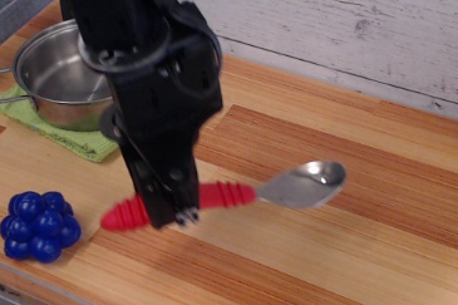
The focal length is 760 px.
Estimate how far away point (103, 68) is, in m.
0.31
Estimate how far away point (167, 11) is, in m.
0.31
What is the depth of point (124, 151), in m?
0.39
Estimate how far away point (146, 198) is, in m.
0.36
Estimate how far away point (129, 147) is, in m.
0.39
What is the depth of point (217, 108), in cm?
35.3
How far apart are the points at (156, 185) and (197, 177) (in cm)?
2.1
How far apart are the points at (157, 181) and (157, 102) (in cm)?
3.8
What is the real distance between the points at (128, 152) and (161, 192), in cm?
4.2
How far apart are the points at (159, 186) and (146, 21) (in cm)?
8.1
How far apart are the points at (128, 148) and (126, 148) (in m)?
0.001
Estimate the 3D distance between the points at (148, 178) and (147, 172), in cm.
0.4
